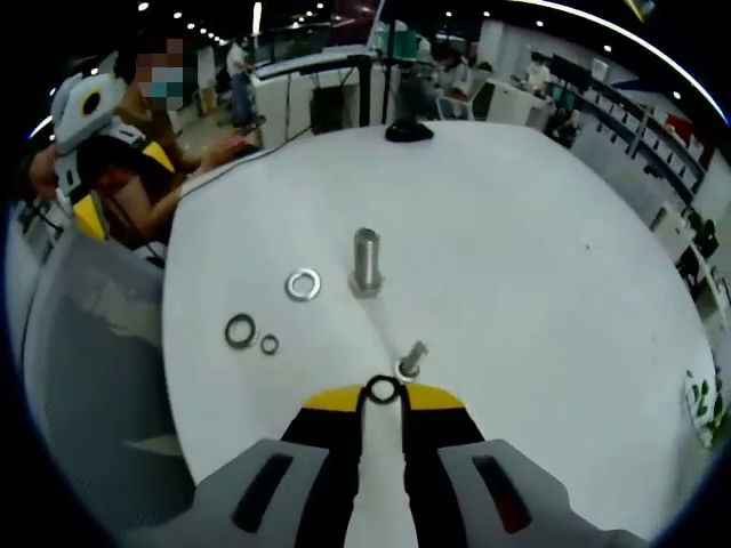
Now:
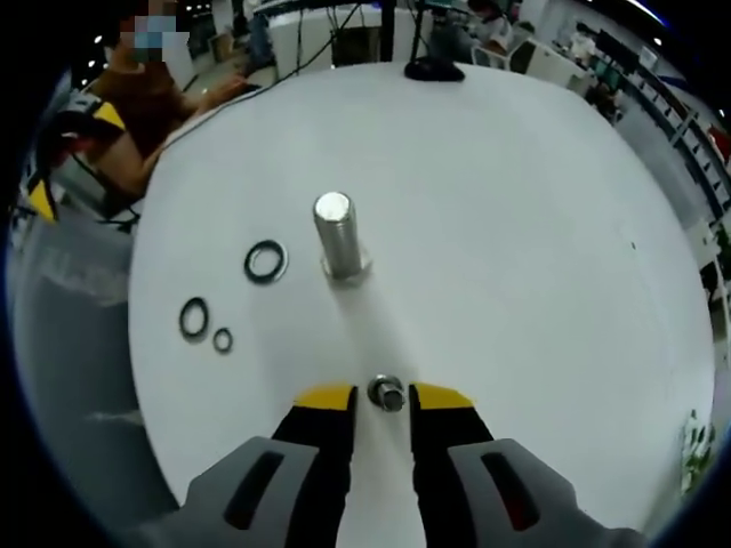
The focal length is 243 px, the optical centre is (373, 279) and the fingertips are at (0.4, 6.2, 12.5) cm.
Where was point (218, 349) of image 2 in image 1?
[265, 352]
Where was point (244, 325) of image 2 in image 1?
[288, 333]
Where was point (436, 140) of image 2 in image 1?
[420, 192]
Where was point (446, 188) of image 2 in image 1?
[430, 227]
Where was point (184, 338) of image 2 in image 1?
[229, 347]
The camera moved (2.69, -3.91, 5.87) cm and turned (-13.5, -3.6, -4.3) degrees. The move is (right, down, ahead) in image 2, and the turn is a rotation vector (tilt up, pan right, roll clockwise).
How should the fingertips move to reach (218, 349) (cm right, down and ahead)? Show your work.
Same point in image 1: (265, 352)
Lens distortion: too large to triangulate
Estimated depth: about 14.2 cm
Right of the camera: about -11.0 cm
Down from the camera: about 5.0 cm
From the fingertips = (right, down, depth) - fingertips = (-11.0, 5.0, 14.2) - (0.4, 6.2, 12.5) = (-11.4, -1.2, 1.7) cm
Is that point where the fingertips would close? no
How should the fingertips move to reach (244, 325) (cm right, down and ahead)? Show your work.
Same point in image 1: (288, 333)
Lens distortion: too large to triangulate
Estimated depth: about 14.9 cm
Right of the camera: about -8.9 cm
Down from the camera: about 3.2 cm
From the fingertips = (right, down, depth) - fingertips = (-8.9, 3.2, 14.9) - (0.4, 6.2, 12.5) = (-9.3, -3.0, 2.4) cm
Is that point where the fingertips would close? no
